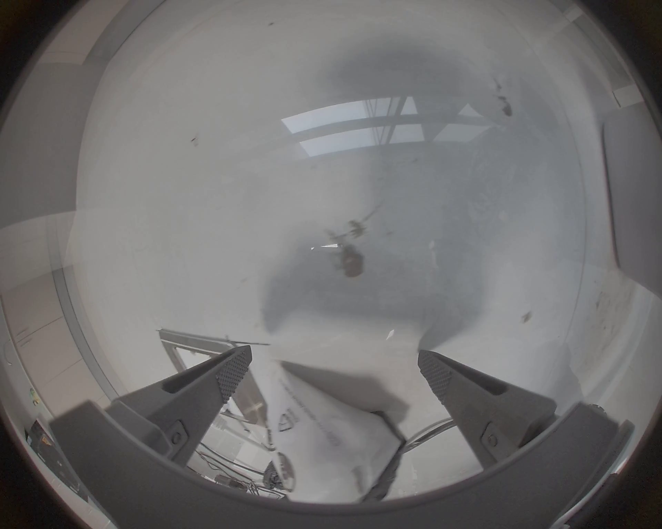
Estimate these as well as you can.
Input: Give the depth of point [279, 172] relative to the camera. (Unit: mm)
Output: 92 millimetres
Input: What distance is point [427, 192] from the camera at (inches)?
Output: 3.1 inches
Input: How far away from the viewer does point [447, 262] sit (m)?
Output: 0.084 metres
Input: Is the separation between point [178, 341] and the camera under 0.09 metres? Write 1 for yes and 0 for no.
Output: 0
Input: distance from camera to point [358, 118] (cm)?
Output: 7.7 centimetres
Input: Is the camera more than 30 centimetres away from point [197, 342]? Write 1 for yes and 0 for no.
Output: 0
